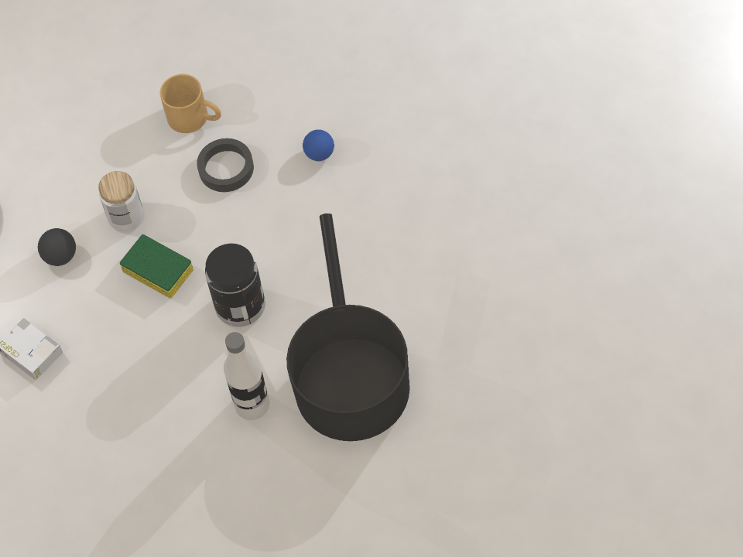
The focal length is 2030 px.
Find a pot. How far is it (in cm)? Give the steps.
Pixel: (347, 363)
Edge pixels: (290, 342), (384, 314)
Span in pixels = sqrt((384 - 290)^2 + (342 - 314)^2) = 98 px
Actual span ≈ 16.2 cm
Depth = focal length * actual span / span in pixels = 2030 * 16.2 / 98 = 335.6 cm
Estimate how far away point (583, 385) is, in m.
3.398
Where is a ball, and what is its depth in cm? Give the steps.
Pixel: (318, 145)
Edge pixels: (318, 129), (318, 160)
Span in pixels = 160 - 129 = 31 px
Actual span ≈ 5.5 cm
Depth = focal length * actual span / span in pixels = 2030 * 5.5 / 31 = 360.2 cm
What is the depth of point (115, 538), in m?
3.321
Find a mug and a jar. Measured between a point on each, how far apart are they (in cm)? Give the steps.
Mug: at (186, 104), depth ≈ 373.4 cm
Jar: at (121, 201), depth ≈ 352.5 cm
Offset in the image plane ≈ 21.0 cm
Depth offset = 373.4 - 352.5 = 20.9 cm
Straight-line distance = sqrt(offset in the image plane^2 + depth offset^2) = sqrt(21.0^2 + 20.9^2) = 29.6 cm
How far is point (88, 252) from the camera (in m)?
3.595
